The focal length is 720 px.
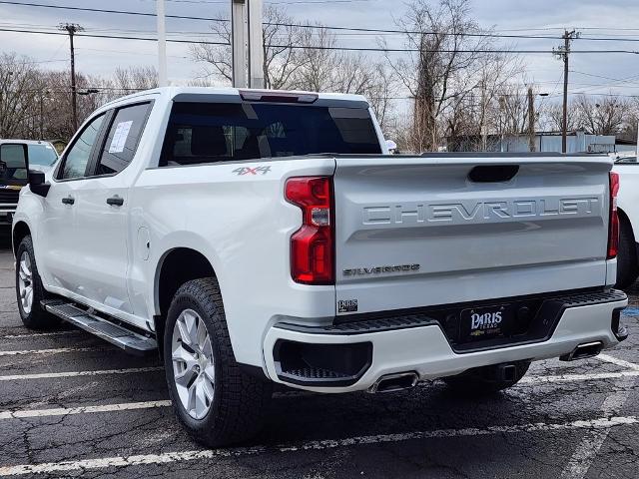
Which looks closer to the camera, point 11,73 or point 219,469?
point 219,469

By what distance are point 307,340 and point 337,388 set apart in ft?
0.85

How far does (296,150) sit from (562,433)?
263 centimetres

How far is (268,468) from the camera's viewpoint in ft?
11.9

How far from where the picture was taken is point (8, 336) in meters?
6.69

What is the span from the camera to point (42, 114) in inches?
2226

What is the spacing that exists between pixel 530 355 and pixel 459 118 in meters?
42.1

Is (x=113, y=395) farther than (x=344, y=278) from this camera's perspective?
Yes

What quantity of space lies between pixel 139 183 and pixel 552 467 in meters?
2.83

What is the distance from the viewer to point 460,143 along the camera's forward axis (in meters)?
43.1

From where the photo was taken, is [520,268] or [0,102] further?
[0,102]

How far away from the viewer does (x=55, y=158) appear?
1555 cm

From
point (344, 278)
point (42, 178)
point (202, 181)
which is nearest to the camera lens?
point (344, 278)

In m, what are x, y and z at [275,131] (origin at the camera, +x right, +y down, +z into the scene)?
(-0.32, -0.79, 5.25)

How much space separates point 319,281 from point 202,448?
4.48ft

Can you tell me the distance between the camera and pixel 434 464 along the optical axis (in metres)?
3.68

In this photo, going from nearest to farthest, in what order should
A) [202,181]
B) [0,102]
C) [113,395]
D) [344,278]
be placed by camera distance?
[344,278] < [202,181] < [113,395] < [0,102]

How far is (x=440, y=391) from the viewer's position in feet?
16.2

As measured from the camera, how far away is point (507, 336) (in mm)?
3656

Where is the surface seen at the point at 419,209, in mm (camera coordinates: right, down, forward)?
(454, -138, 3271)

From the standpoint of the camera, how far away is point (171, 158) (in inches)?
187

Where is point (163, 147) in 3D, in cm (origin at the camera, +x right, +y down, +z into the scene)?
(-101, -60, 467)

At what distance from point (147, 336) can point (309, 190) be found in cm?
211
